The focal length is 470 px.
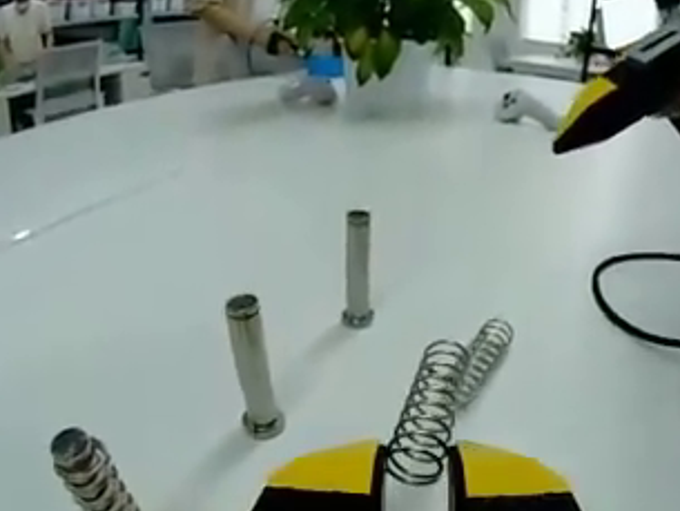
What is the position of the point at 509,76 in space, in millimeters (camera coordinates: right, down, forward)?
(591, -641, 1519)

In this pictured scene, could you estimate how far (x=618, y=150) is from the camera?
0.595 m

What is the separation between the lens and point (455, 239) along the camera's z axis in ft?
1.075

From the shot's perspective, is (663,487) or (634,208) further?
(634,208)

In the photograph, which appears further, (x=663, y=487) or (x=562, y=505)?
(x=663, y=487)

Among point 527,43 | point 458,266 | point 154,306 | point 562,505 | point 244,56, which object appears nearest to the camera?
point 562,505

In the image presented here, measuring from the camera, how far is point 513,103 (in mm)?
720

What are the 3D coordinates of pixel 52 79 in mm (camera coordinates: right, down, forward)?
(-1798, -1004, 2334)

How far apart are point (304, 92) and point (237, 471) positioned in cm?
81.4

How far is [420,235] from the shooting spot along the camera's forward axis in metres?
0.335

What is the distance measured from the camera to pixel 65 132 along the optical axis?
0.757 m

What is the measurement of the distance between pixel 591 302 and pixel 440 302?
0.299 ft

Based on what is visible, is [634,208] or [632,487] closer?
[632,487]

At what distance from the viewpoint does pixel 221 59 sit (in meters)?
1.395

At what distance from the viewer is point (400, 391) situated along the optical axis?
19.5cm

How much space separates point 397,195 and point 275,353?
22.9cm

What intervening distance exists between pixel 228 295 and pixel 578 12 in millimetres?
5656

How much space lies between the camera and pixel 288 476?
9.0 cm

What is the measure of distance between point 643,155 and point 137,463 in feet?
2.315

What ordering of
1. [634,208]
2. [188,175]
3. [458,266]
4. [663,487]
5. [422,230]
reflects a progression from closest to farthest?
[663,487] < [458,266] < [422,230] < [634,208] < [188,175]

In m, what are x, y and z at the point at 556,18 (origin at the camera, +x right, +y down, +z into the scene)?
(2.409, -2.745, 4.518)

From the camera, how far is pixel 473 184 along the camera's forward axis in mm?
440

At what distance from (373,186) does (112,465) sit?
362 millimetres
